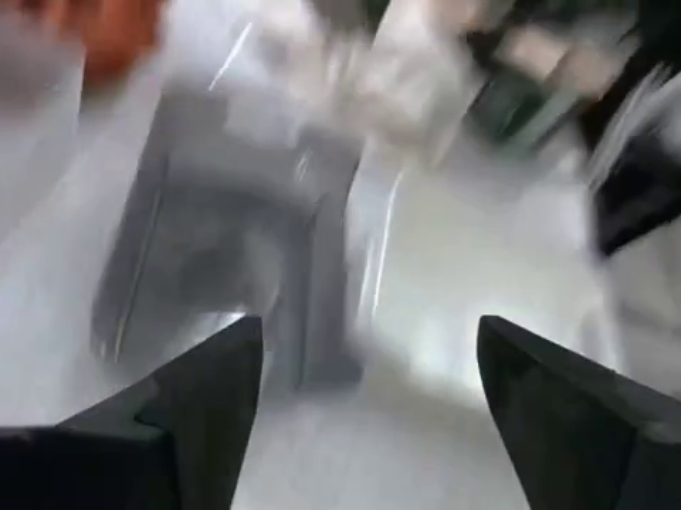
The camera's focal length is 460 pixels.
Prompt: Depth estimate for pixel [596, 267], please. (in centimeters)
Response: 52.3 cm.

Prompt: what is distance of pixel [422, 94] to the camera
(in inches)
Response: 17.0 in.

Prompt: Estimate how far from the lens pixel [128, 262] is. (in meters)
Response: 0.310 m.

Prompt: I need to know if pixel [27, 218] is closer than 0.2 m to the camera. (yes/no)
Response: No.

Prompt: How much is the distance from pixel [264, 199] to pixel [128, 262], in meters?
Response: 0.120 m.

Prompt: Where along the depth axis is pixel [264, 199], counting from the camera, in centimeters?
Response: 38.2 cm.

